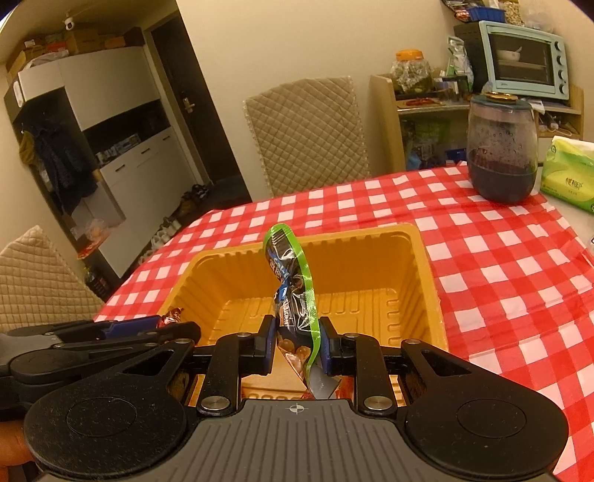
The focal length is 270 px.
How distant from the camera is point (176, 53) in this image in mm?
2242

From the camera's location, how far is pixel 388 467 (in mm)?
37

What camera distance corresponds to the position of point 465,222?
34.1 centimetres

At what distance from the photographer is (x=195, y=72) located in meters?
2.382

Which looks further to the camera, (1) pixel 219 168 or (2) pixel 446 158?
(1) pixel 219 168

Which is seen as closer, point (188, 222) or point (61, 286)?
point (61, 286)

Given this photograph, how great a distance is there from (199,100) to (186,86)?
0.239 m

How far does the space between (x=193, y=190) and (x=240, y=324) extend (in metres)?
2.911

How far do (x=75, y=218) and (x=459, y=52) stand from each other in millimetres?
2767

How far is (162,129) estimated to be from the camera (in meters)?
2.563

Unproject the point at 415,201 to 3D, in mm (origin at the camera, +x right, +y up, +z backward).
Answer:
(192, 90, -415)

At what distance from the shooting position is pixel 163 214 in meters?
2.480

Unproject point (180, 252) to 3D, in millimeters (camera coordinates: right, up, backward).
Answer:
(-223, 8, -502)

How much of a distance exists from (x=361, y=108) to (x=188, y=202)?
7.040 feet

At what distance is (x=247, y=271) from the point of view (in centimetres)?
33.5

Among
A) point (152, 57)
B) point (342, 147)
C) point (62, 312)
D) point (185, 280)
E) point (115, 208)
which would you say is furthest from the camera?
point (152, 57)

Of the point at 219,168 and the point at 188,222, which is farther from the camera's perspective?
the point at 219,168

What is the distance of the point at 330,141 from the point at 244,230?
2.255ft

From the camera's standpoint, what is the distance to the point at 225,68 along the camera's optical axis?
3.444 ft

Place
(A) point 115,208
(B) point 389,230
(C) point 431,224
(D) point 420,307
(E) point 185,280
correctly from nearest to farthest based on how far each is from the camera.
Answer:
(D) point 420,307
(B) point 389,230
(E) point 185,280
(C) point 431,224
(A) point 115,208

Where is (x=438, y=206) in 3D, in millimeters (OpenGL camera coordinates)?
(218, 77, -383)

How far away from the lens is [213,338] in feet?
1.023

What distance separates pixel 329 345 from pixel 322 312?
20.3 cm
